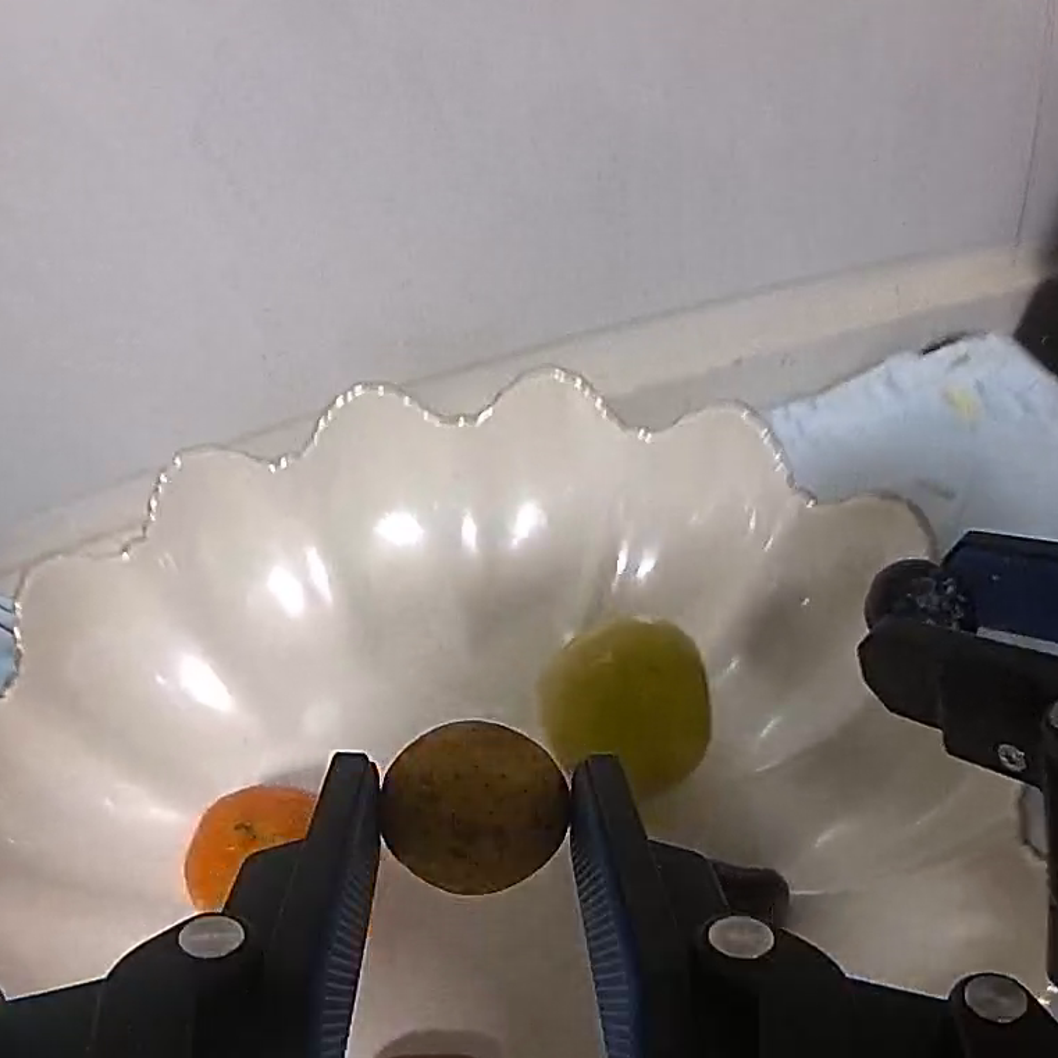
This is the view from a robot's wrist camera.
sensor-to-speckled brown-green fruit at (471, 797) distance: 111 mm
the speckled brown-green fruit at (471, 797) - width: 25 mm
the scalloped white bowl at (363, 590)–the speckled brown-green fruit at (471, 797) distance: 174 mm
